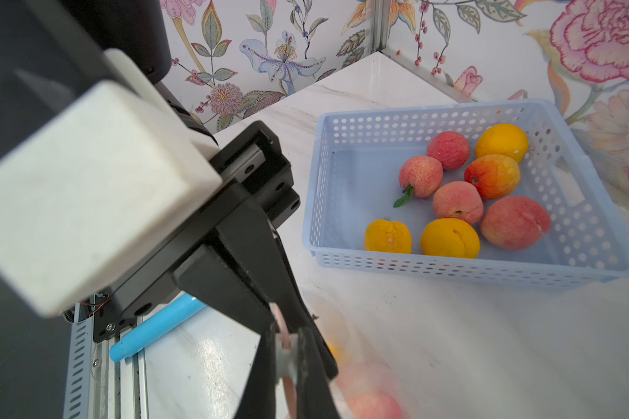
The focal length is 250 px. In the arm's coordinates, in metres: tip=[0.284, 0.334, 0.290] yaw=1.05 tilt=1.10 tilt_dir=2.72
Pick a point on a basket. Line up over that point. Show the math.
Basket: pixel (365, 142)
Going straight down, the gripper lands at: (327, 382)
Gap right in the image ≈ 0.104 m
Gap up in the image ≈ 0.351 m
Image right, in the arm's axes = (cos(yaw), sin(yaw)) = (cos(1.05), sin(1.05)) = (0.498, 0.867)
Image up, in the arm's axes = (-sin(yaw), cos(yaw)) = (-0.867, 0.498)
Move = gap right * image right + gap up * image up = 0.104 * (0.498, 0.867) + 0.351 * (-0.867, 0.498) = (-0.253, 0.265) m
Goal = tip + move = (0.284, 0.334) + (-0.253, 0.265) = (0.031, 0.599) m
Length of the move = sqrt((-0.253)^2 + 0.265^2) = 0.366 m
Lined up to begin with (within 0.02 m)? 0.366 >= 0.02, so no
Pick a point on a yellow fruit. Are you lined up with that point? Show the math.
Yellow fruit: pixel (449, 238)
Going straight down, the gripper lands at: (327, 382)
Gap right in the image ≈ 0.169 m
Gap up in the image ≈ 0.140 m
Image right, in the arm's axes = (cos(yaw), sin(yaw)) = (cos(1.05), sin(1.05)) = (0.498, 0.867)
Image up, in the arm's axes = (-sin(yaw), cos(yaw)) = (-0.867, 0.498)
Move = gap right * image right + gap up * image up = 0.169 * (0.498, 0.867) + 0.140 * (-0.867, 0.498) = (-0.037, 0.216) m
Goal = tip + move = (0.284, 0.334) + (-0.037, 0.216) = (0.247, 0.550) m
Length of the move = sqrt((-0.037)^2 + 0.216^2) = 0.219 m
Lined up (within 0.02 m)? 0.219 >= 0.02, so no
